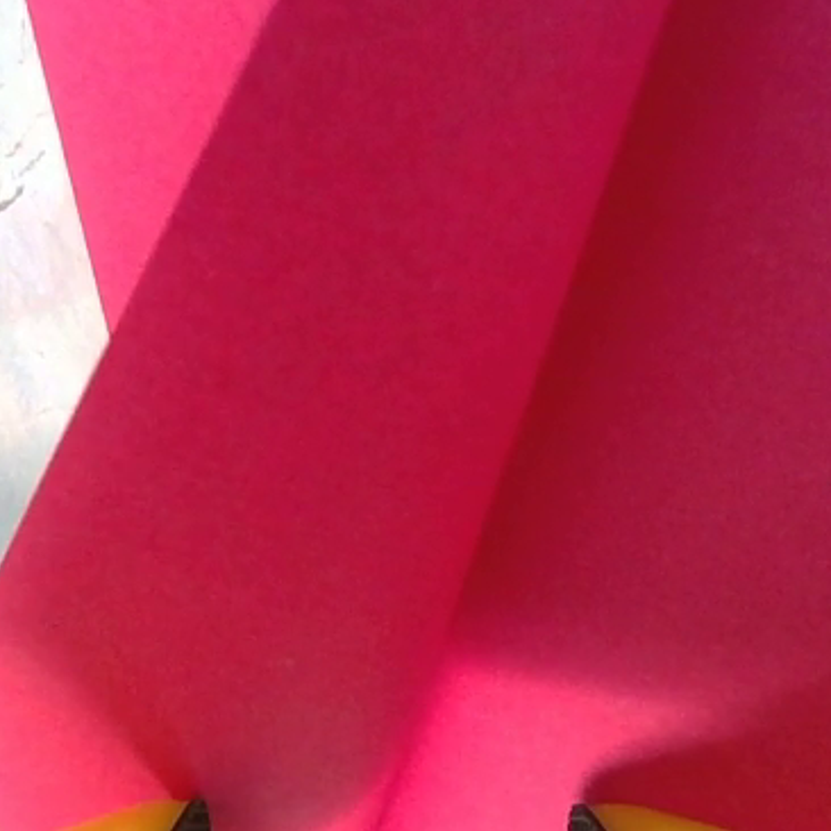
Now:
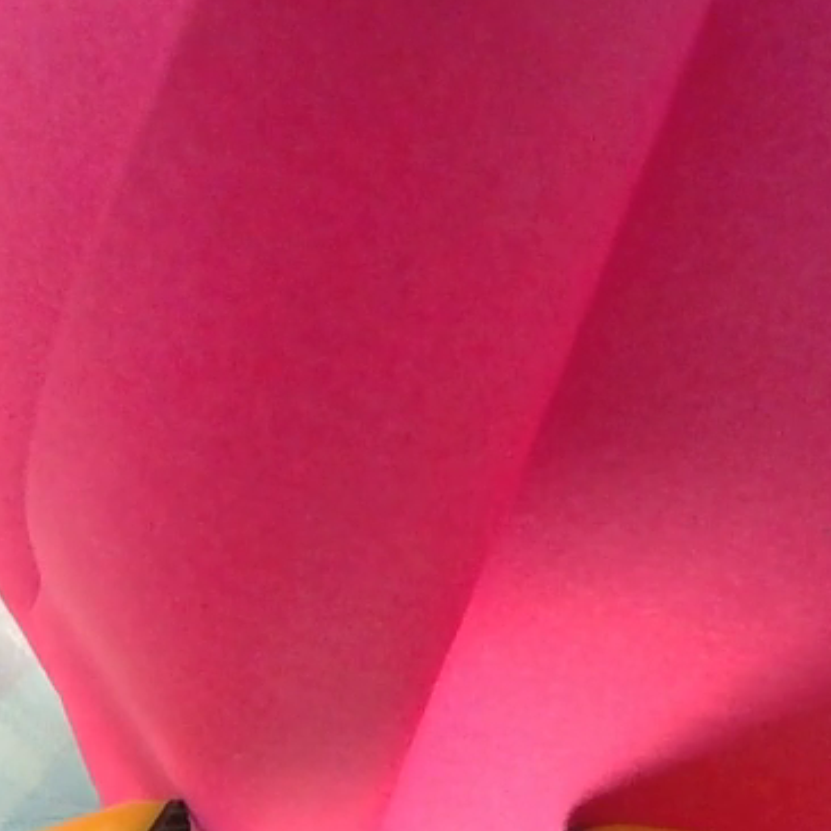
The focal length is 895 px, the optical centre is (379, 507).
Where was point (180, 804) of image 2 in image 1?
on the gripper
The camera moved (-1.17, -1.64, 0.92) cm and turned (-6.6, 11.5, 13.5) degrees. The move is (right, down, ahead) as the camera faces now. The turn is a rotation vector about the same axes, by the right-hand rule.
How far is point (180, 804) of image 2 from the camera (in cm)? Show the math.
In image 1: it moves with the camera, so can't triangulate
Depth by eye: about 8.7 cm
